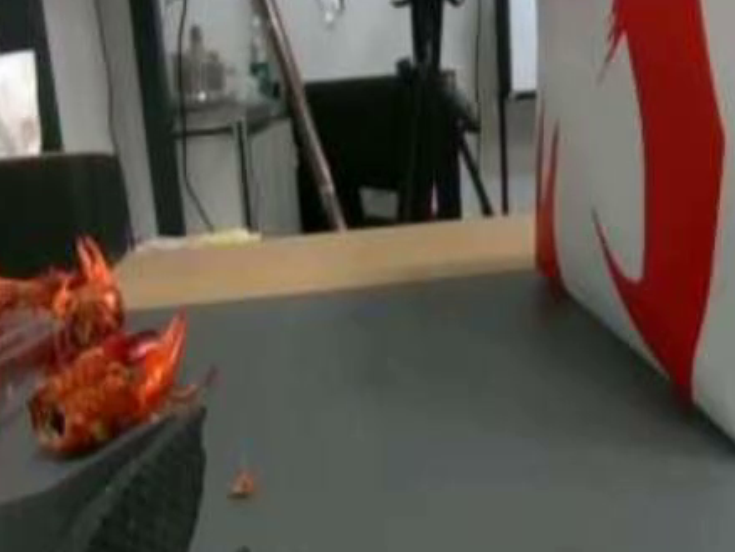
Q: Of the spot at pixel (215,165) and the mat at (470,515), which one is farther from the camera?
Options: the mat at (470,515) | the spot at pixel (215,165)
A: the spot at pixel (215,165)
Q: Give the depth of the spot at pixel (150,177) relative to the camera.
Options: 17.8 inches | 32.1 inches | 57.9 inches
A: 57.9 inches
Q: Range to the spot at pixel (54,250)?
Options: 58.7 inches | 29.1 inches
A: 29.1 inches
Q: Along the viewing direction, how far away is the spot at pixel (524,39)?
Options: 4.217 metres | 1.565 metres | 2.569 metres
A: 2.569 metres
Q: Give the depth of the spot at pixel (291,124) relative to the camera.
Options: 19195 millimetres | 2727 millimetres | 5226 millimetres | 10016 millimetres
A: 2727 millimetres
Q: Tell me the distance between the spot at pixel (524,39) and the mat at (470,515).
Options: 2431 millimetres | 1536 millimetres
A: 2431 millimetres
